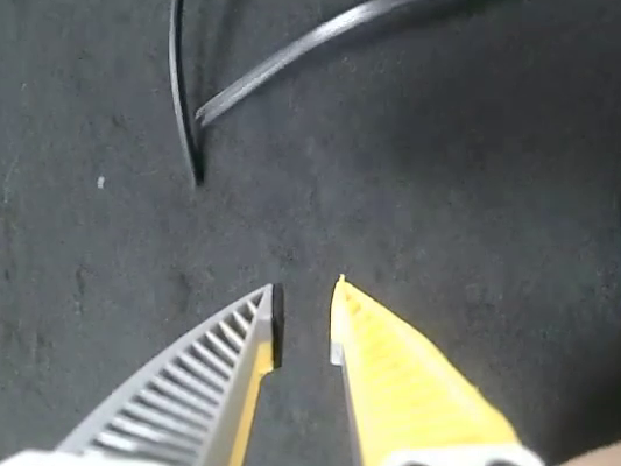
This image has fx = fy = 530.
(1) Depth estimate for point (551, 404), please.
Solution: 174 millimeters
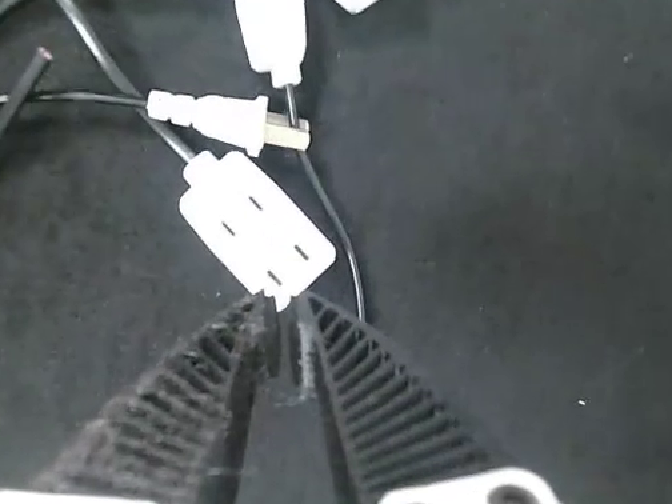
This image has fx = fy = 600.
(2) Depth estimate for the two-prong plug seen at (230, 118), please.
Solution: 192 millimeters
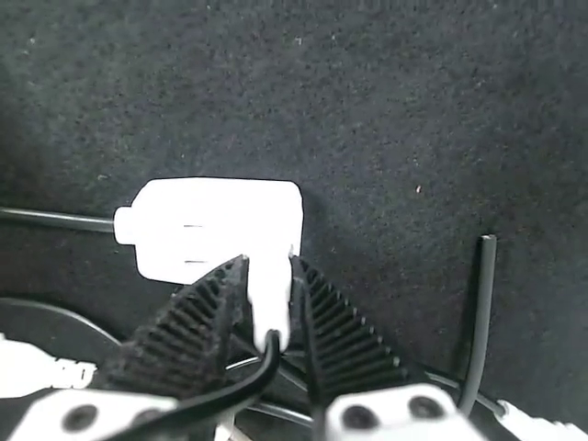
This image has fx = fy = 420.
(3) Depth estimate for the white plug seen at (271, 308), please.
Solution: 115 millimeters
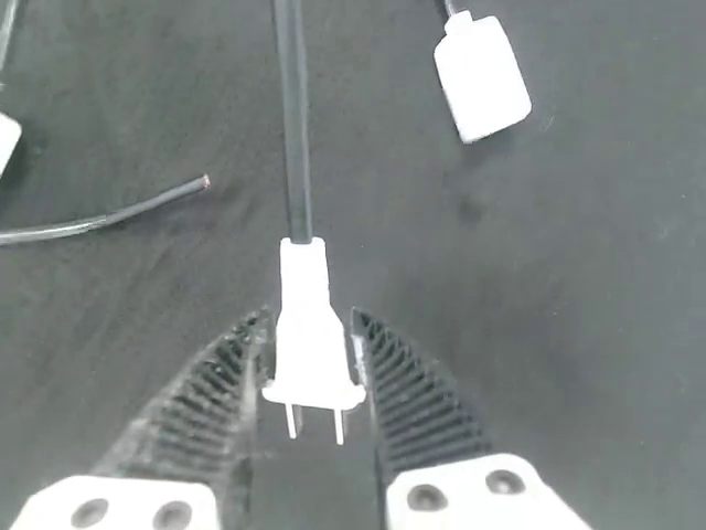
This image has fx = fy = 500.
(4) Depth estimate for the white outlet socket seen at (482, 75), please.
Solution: 242 millimeters
